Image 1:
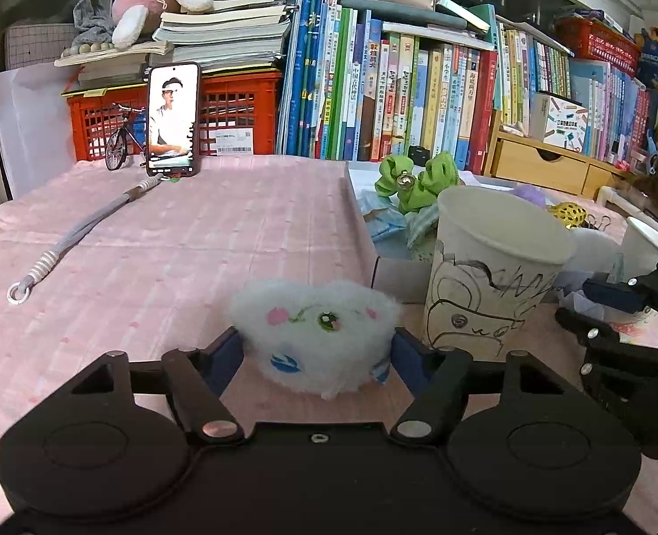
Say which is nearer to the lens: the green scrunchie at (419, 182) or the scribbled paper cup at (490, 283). the scribbled paper cup
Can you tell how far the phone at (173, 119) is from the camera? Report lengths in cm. 38.7 centimeters
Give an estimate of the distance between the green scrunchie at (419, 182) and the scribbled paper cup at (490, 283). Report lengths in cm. 16.6 centimeters
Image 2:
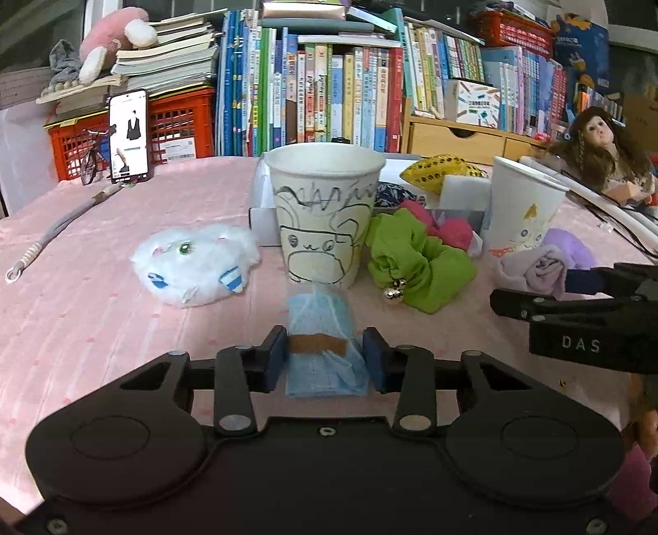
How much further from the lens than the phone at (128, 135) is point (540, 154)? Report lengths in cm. 12.8 centimeters
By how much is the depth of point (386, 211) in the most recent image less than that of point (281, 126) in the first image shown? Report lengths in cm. 23.6 centimeters
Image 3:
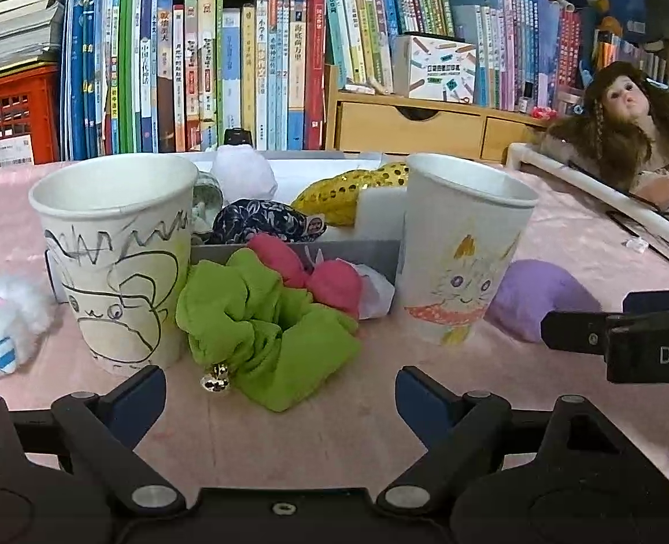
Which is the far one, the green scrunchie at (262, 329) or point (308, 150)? point (308, 150)
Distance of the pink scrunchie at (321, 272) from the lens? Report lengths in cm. 20.9 centimeters
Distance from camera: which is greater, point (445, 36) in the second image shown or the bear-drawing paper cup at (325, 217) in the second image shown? point (445, 36) in the second image shown
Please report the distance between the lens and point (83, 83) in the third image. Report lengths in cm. 44.8 centimeters
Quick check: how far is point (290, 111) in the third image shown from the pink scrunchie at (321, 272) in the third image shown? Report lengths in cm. 44.5 centimeters
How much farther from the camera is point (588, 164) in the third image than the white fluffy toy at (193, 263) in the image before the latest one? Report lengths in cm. 31.8 centimeters
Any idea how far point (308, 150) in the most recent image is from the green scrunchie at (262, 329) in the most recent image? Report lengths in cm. 46.3 centimeters
